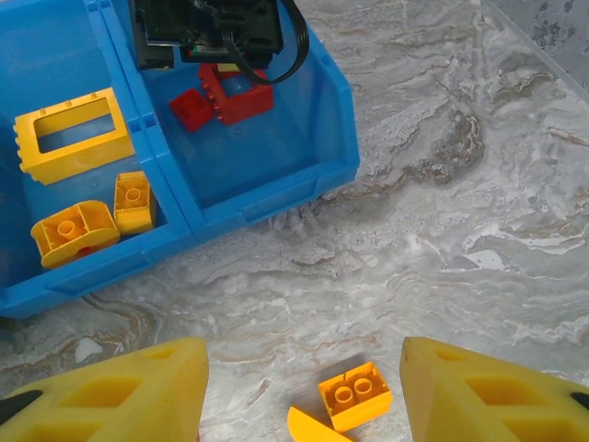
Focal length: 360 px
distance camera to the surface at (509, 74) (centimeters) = 43.1
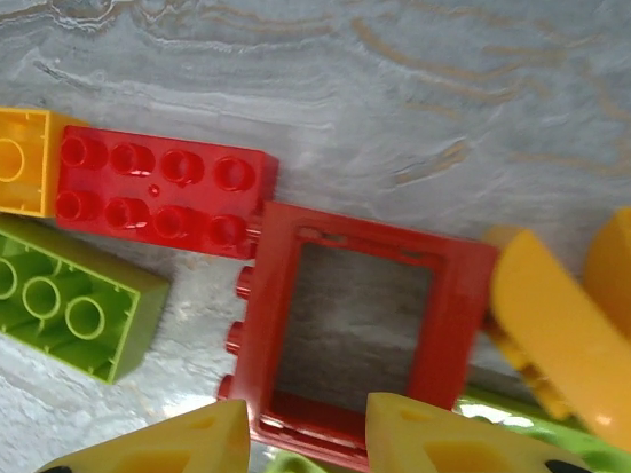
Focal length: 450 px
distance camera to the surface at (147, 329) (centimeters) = 14.3
